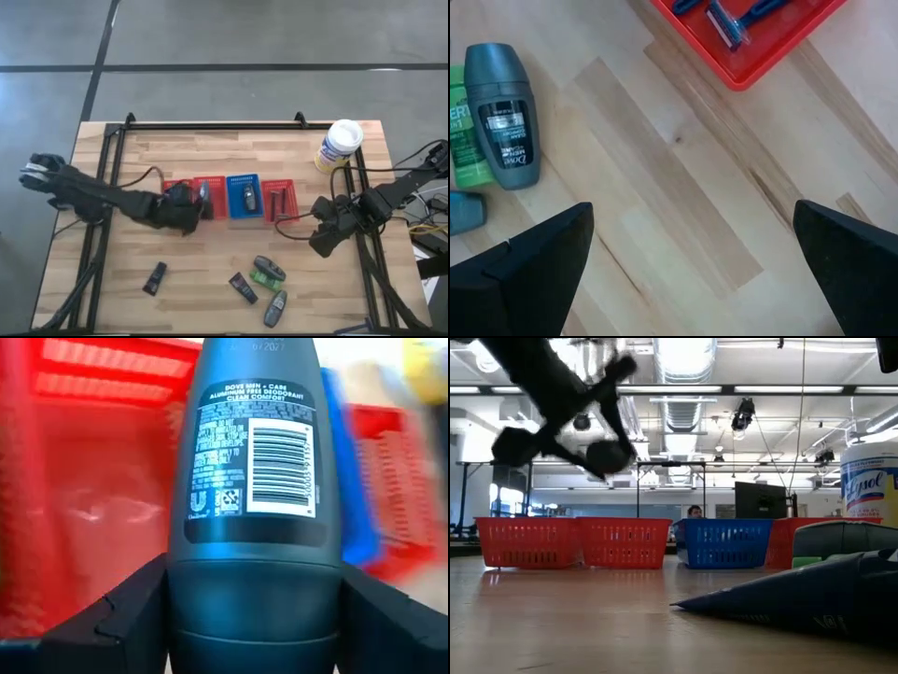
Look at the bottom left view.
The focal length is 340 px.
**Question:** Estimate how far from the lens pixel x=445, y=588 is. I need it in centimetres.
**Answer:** about 50.1cm

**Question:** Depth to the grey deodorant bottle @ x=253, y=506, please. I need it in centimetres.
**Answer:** about 7.9cm

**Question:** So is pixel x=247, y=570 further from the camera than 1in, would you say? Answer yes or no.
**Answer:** yes

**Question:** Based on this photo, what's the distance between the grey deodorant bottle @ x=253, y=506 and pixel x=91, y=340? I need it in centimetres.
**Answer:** about 16.8cm

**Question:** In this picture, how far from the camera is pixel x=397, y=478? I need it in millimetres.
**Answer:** about 390mm

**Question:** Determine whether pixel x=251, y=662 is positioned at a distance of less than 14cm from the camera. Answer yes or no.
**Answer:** yes

